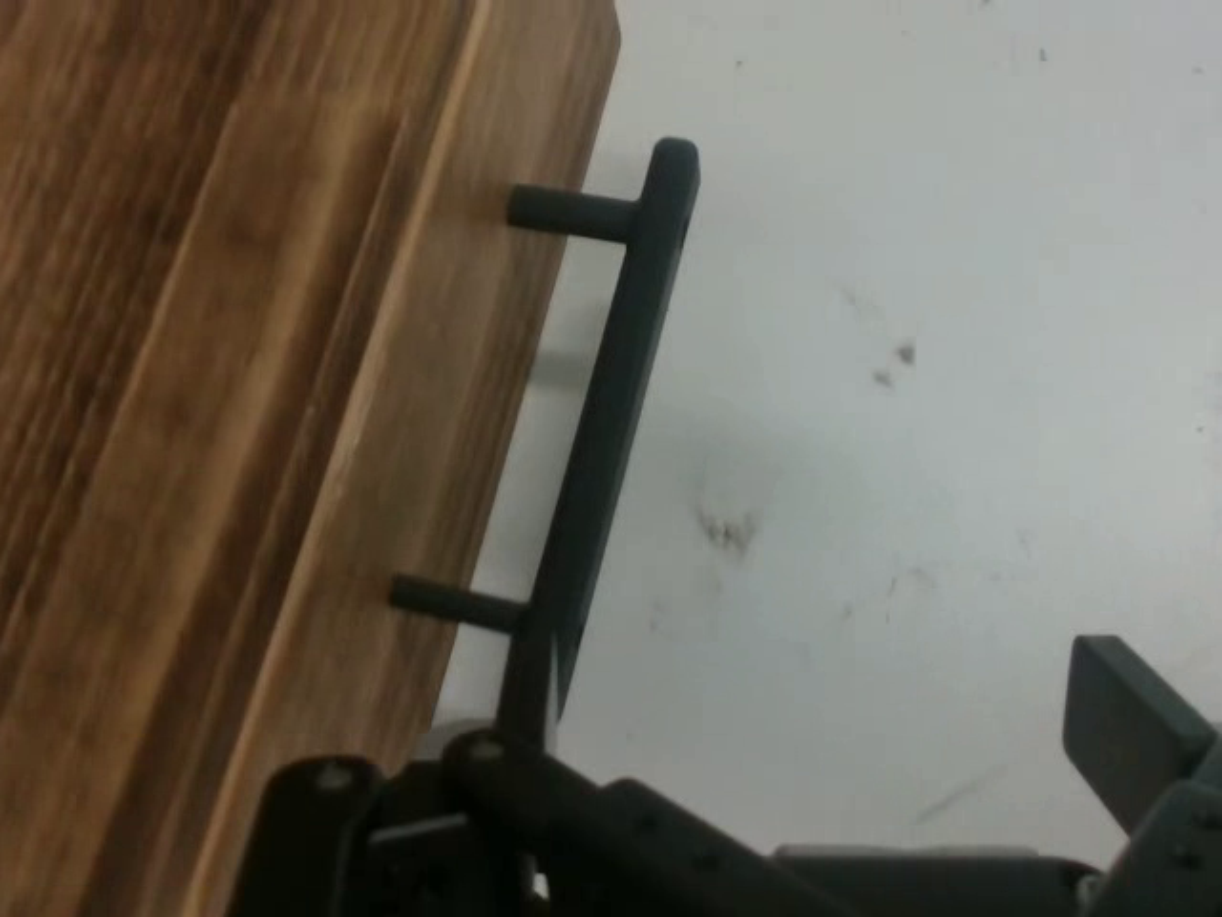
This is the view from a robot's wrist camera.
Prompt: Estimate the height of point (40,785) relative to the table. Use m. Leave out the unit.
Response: 0.135

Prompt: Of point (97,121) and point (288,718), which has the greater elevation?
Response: point (97,121)

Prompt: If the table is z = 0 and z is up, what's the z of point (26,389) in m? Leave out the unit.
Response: 0.136

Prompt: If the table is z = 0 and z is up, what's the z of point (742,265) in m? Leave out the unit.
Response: 0.000

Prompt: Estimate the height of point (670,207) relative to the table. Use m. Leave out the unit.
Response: 0.070

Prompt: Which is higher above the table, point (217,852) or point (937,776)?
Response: point (217,852)

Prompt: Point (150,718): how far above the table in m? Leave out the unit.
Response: 0.134

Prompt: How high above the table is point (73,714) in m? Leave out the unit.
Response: 0.135

